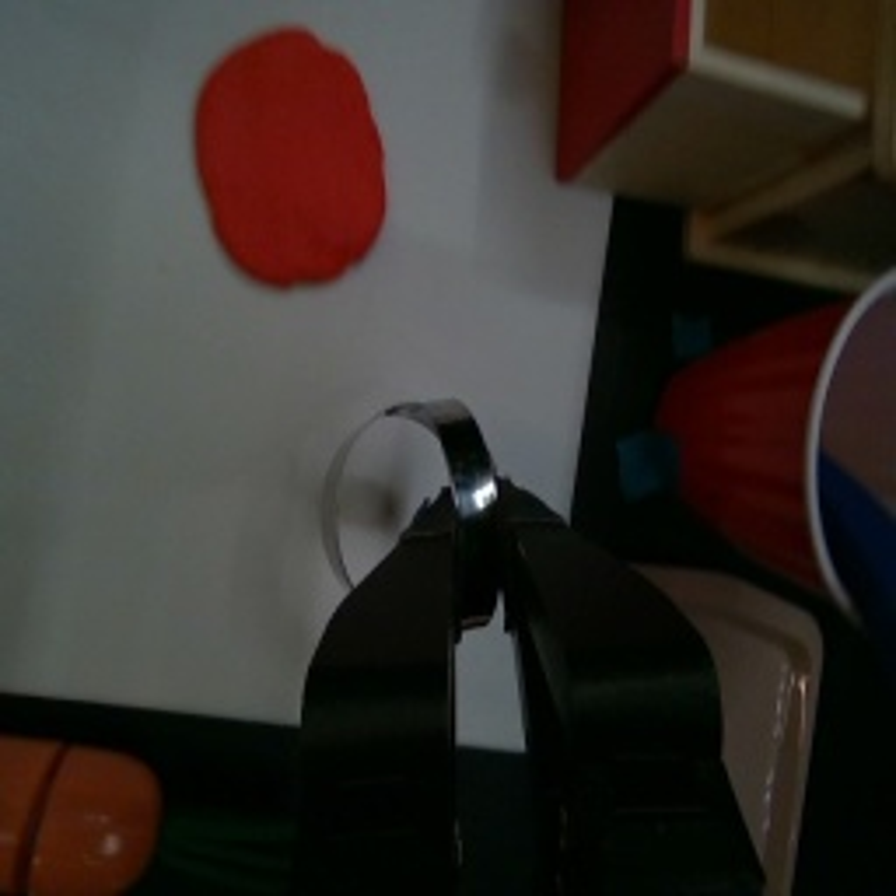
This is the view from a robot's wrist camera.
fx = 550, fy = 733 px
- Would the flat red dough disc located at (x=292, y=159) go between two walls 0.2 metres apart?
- yes
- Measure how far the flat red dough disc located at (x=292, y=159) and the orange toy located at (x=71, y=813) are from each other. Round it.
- 20 centimetres
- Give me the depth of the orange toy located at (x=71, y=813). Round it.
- 19 centimetres
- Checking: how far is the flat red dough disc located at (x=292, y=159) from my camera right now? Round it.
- 22 centimetres
